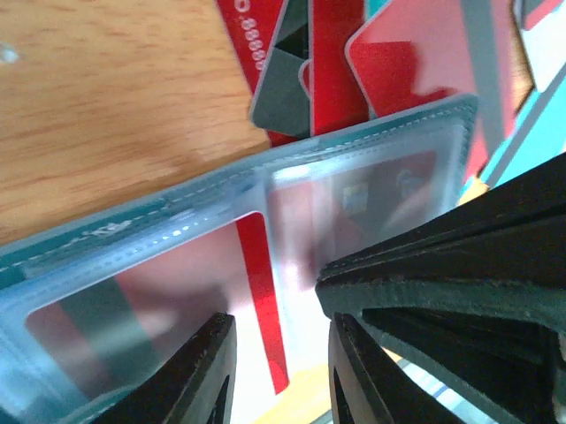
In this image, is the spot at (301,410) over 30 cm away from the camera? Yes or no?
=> no
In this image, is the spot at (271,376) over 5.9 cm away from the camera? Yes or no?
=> yes
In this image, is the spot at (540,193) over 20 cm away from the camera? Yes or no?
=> no
